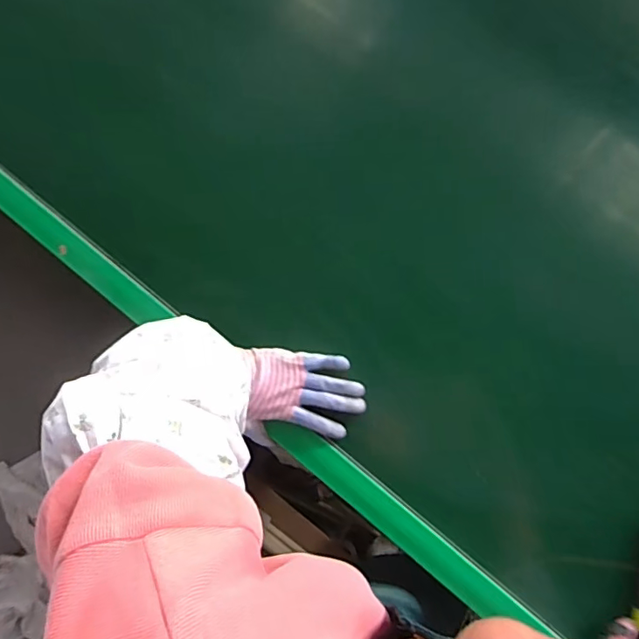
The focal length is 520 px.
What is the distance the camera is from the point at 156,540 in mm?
241

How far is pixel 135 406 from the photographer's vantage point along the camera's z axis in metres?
0.319

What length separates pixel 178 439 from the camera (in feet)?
1.022

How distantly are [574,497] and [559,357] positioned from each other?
167mm

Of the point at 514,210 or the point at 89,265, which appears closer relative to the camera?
the point at 514,210

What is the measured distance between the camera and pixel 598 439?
554 mm

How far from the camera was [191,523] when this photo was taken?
0.257 metres

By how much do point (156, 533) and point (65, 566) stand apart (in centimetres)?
3.9

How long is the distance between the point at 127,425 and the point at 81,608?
109mm

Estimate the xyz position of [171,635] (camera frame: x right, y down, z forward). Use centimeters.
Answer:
(-5.5, 11.7, 18.9)

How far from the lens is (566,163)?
2.063 ft

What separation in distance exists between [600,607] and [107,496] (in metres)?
0.594

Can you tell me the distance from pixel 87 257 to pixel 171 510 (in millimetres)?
556

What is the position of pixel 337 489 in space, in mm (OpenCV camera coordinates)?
(23, 213, 640)

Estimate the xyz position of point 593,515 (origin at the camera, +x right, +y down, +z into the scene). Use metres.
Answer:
(0.316, 0.225, 0.569)

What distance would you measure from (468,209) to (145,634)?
607 mm

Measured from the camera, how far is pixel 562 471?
59.5cm

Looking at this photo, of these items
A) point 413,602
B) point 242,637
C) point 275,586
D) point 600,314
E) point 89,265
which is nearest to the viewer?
point 242,637

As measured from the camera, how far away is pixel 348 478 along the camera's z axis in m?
0.636

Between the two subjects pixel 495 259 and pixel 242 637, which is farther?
pixel 495 259

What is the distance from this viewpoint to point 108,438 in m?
0.303

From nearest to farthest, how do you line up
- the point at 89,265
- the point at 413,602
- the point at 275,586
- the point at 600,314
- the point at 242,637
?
the point at 242,637 < the point at 275,586 < the point at 600,314 < the point at 413,602 < the point at 89,265

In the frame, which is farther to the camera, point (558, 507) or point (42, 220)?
point (42, 220)
